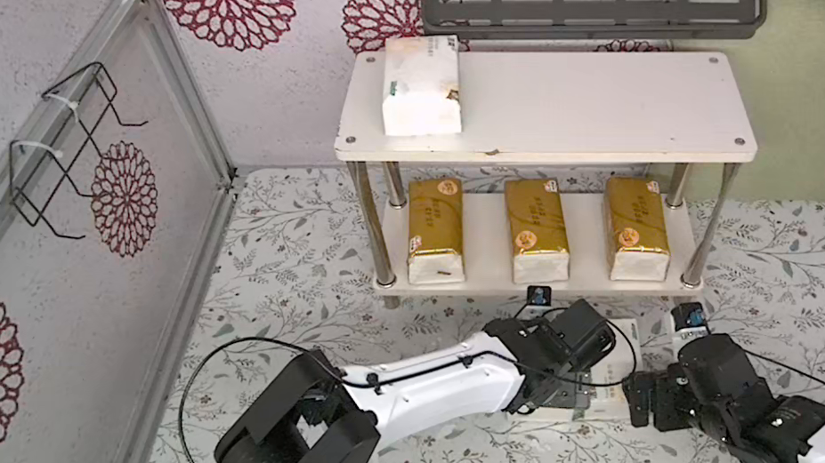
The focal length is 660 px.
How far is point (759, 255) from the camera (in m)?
1.12
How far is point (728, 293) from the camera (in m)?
1.07
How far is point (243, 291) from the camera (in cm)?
107.5
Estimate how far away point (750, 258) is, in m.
1.12
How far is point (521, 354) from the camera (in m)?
0.63
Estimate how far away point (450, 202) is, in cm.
100.7
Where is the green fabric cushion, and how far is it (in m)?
(822, 79), 0.991 m
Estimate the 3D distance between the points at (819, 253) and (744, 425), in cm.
57.4
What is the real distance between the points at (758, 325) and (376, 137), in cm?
65.2
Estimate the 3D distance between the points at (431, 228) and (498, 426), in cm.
29.8
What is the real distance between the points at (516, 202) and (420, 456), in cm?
39.4
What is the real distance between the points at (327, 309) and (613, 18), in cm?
62.4
